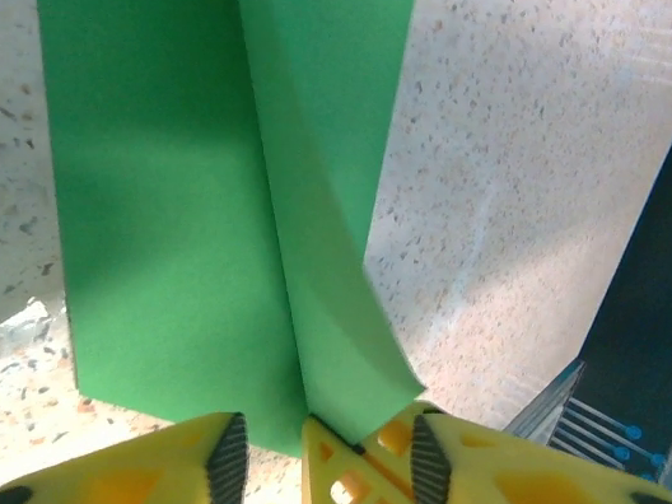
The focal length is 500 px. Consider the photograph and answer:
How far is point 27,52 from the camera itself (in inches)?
3.10

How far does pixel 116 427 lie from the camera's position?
4.83 inches

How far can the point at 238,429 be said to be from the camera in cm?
8.7

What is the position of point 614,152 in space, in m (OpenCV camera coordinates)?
(0.208, -0.075, 0.375)

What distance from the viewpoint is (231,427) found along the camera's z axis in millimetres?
81

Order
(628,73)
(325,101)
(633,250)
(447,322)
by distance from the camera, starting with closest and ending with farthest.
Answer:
(325,101)
(447,322)
(628,73)
(633,250)

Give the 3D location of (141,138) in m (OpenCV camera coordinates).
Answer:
(-0.039, -0.023, 0.099)

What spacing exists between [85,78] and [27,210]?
26 millimetres

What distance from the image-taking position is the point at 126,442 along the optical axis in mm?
75

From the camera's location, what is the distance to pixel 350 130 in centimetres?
14.5

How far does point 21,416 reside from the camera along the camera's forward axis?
0.336ft

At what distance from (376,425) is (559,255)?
0.928ft

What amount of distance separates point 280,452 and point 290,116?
5.01 inches

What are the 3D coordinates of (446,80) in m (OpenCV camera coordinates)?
(0.038, -0.059, 0.171)

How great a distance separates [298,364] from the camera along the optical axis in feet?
0.561

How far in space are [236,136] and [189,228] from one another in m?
0.024

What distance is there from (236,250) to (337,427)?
0.229ft

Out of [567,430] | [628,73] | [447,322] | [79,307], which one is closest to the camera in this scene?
[79,307]

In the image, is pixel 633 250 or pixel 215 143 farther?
pixel 633 250

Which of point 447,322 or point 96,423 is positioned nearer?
point 96,423

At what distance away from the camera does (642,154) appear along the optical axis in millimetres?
452

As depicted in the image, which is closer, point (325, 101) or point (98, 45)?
point (98, 45)

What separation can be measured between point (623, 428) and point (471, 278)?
577 mm
